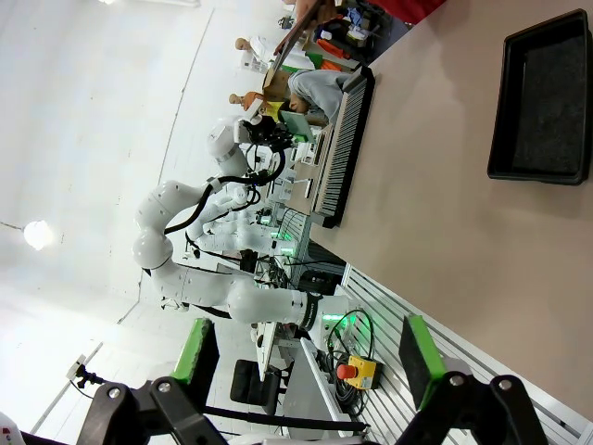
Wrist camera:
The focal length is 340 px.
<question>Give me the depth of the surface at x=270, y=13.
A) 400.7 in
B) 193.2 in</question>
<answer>B</answer>
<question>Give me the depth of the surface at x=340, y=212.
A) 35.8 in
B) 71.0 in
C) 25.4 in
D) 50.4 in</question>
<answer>A</answer>
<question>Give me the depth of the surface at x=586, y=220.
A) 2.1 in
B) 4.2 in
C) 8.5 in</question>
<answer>C</answer>
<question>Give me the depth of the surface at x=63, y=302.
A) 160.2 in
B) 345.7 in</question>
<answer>A</answer>
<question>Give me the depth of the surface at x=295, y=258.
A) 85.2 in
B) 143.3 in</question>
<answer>A</answer>
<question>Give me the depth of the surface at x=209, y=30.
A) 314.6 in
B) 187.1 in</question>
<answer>B</answer>
